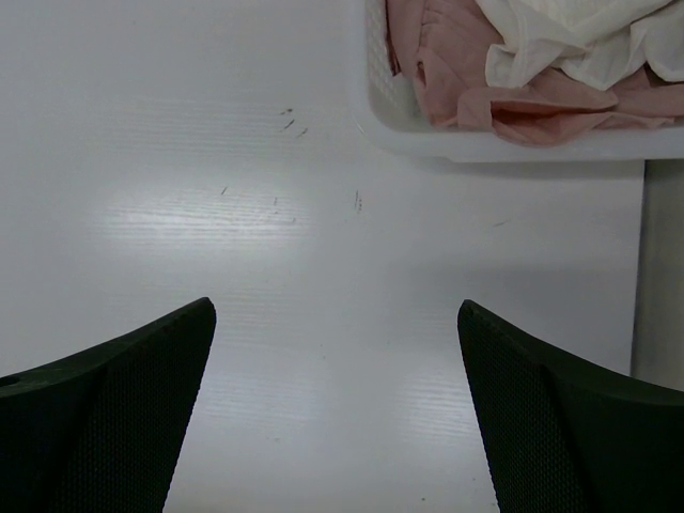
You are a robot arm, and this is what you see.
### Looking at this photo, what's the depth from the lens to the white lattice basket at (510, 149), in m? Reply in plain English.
Seen from the camera, the white lattice basket at (510, 149) lies at a depth of 0.244 m.

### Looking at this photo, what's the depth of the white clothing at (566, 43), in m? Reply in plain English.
Seen from the camera, the white clothing at (566, 43) lies at a depth of 0.259 m.

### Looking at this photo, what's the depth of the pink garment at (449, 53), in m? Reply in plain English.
Seen from the camera, the pink garment at (449, 53) lies at a depth of 0.272 m.

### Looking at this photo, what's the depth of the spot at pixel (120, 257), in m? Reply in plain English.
Seen from the camera, the spot at pixel (120, 257) lies at a depth of 0.379 m.

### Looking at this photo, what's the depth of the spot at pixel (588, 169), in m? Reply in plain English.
Seen from the camera, the spot at pixel (588, 169) lies at a depth of 0.341 m.

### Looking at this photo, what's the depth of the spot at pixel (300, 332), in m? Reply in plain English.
Seen from the camera, the spot at pixel (300, 332) lies at a depth of 0.369 m.

